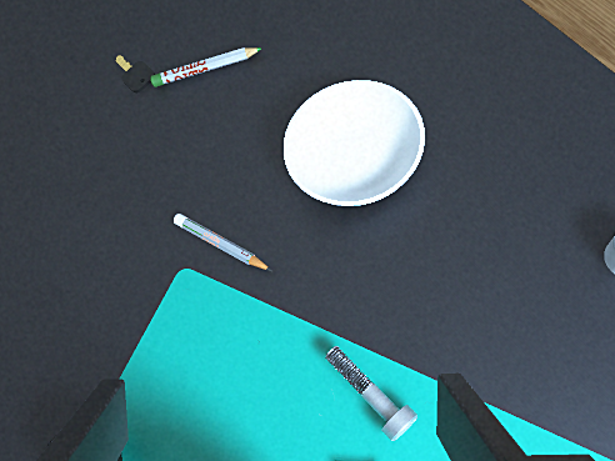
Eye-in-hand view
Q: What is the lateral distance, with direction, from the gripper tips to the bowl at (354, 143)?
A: Right: 5.3 cm
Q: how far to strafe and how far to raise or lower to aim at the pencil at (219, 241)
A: Left: 4.8 cm and up: 0.6 cm
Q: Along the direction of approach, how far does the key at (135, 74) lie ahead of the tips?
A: 38.7 cm
